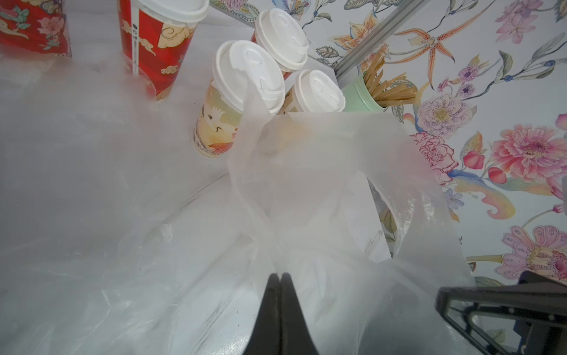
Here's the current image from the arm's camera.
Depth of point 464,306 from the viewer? About 12.2 centimeters
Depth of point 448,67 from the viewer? About 54.2 centimeters
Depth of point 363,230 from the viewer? About 54.5 centimeters
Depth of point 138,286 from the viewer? About 24.2 centimeters
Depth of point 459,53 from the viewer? About 52.4 centimeters
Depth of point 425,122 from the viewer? About 58.2 centimeters
